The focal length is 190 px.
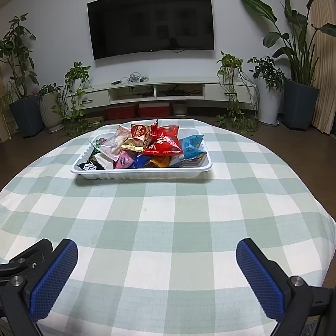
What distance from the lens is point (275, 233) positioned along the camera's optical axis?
23.6cm

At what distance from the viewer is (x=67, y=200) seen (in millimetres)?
316

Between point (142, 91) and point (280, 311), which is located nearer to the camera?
point (280, 311)

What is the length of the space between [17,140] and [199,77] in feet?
8.212

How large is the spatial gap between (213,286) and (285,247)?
0.118 metres

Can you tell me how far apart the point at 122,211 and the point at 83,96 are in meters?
1.941

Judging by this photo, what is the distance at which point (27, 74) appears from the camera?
1.753 m

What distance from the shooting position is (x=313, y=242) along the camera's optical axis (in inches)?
8.17

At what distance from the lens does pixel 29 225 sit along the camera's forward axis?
25.8 cm

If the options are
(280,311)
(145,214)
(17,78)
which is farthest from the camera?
(17,78)

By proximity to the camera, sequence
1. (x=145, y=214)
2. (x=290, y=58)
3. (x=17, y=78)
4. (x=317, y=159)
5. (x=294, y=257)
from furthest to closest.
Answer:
1. (x=17, y=78)
2. (x=290, y=58)
3. (x=317, y=159)
4. (x=145, y=214)
5. (x=294, y=257)

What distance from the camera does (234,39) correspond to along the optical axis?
1.695 meters

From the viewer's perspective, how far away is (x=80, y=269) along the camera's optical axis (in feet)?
0.663

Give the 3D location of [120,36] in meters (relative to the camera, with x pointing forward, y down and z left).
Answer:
(1.731, -1.482, 0.497)

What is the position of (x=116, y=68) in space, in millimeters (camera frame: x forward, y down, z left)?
(1965, -1168, 567)

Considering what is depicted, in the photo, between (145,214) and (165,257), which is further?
(145,214)

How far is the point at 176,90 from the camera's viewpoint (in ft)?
6.598

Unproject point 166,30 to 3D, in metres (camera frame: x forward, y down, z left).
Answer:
(1.697, -1.492, -0.014)

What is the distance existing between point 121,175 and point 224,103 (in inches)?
80.40

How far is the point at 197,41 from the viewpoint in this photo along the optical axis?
5.732 feet

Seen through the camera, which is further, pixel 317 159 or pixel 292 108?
pixel 292 108

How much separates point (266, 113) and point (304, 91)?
52.4 cm

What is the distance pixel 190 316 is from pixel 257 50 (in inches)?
93.90
